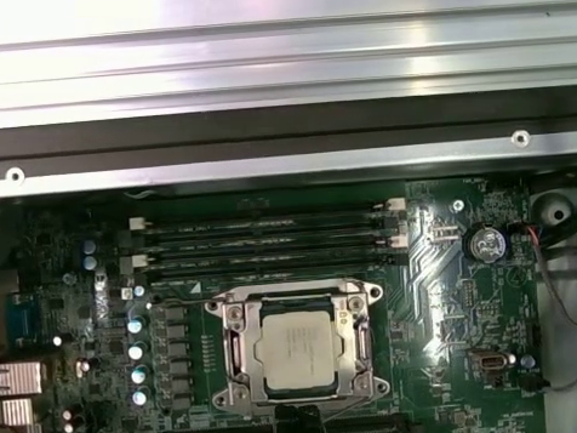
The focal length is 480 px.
If you measured straight from the spot at <554, 215> to the spot at <364, 22> with a ruler, what would you get? (in inches) Use a full sentence.
Answer: The 3D distance between the spot at <554, 215> and the spot at <364, 22> comes to 6.6 inches.
So which is further, the green motherboard at <463, 402> or the open computer case at <246, 159>? Use a full sentence.
Answer: Given the green motherboard at <463, 402> and the open computer case at <246, 159>, the farther one from the lens is the green motherboard.
Estimate how far from the lens the spot at <95, 272> is. (in inches) Use a full sentence.
Answer: The picture puts the spot at <95, 272> at a depth of 10.7 inches.
